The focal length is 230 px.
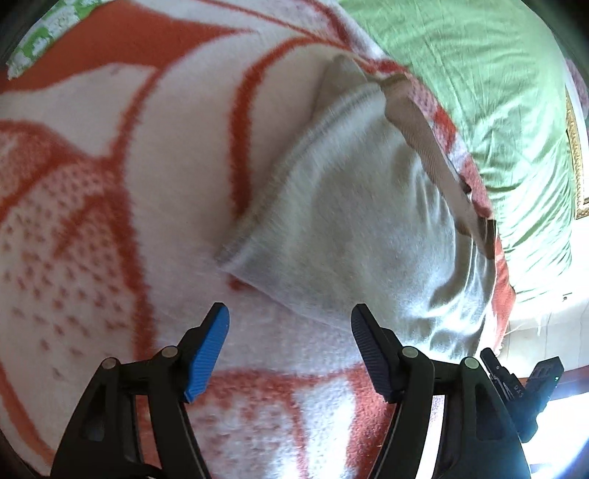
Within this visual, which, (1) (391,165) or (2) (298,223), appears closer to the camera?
(2) (298,223)

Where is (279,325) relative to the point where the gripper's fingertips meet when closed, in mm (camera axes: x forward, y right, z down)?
(23, -8, 19)

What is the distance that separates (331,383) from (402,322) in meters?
0.090

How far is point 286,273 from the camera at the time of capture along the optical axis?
0.149 meters

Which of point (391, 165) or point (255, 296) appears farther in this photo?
point (391, 165)

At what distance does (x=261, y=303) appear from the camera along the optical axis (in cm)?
15.4

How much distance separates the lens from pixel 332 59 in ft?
0.645

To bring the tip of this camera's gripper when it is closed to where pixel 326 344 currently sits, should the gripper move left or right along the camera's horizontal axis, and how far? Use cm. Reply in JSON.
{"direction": "right", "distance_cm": 2.8}

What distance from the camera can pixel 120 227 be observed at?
4.43 inches

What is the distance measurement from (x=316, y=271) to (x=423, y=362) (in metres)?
0.099

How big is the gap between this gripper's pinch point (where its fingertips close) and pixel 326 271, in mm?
43

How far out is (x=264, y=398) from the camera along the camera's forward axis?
0.460 feet

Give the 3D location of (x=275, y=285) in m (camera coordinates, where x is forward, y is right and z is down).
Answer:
(0.150, -0.010, 0.024)

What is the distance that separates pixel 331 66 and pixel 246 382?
0.310 meters

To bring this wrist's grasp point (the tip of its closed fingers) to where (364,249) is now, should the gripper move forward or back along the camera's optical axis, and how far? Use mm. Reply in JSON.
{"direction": "forward", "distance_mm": 43}

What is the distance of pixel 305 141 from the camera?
150mm

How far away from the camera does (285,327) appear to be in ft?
0.511

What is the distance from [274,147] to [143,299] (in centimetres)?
14.3

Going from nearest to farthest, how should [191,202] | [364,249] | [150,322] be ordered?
[150,322]
[191,202]
[364,249]

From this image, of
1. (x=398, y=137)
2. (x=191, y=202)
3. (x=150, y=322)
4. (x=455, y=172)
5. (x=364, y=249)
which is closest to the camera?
(x=150, y=322)

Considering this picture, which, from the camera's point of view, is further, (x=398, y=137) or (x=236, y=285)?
(x=398, y=137)

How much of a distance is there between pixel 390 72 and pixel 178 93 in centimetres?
29.3

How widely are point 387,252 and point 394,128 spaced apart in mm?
140

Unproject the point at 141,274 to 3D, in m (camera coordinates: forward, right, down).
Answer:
(0.117, -0.090, 0.016)

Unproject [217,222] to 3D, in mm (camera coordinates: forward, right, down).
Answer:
(146, -48, -18)

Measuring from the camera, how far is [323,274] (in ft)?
0.518

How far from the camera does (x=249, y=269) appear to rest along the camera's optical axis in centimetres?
14.3
